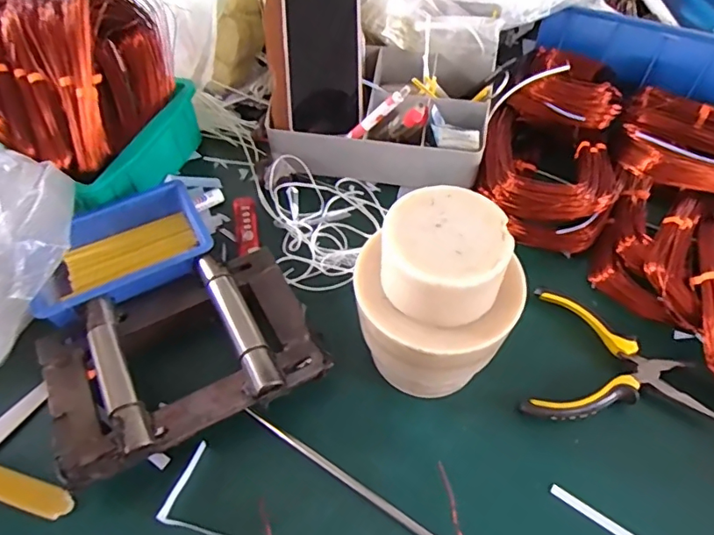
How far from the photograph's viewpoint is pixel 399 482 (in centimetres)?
36.8

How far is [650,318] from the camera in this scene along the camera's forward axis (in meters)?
0.451

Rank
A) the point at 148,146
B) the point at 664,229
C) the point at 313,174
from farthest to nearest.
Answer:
the point at 313,174, the point at 148,146, the point at 664,229

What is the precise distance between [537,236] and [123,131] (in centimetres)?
44.9

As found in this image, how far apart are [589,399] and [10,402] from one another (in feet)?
1.472

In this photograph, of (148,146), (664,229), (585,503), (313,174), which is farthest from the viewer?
(313,174)

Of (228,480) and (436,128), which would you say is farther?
(436,128)

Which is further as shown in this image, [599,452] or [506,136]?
[506,136]

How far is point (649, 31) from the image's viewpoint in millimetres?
599

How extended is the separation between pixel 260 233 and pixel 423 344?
24.9 cm

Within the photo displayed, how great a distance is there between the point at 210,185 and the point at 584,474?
1.435 ft

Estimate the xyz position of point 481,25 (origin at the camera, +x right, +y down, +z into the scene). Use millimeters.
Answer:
(124, -241, 510)

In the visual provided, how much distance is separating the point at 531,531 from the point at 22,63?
569 mm

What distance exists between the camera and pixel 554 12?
61.7 centimetres

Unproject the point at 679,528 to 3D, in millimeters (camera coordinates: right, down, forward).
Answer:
(221, 179, 351)

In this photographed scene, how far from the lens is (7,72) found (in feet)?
1.520

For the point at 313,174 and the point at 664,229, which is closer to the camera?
the point at 664,229

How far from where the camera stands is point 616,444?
0.381m

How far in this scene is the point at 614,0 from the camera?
687mm

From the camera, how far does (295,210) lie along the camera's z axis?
506mm

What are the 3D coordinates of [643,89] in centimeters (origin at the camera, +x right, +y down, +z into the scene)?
(35.0, -21.8, 62.7)

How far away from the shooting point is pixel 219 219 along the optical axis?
1.737 ft

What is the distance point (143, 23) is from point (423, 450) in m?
0.485
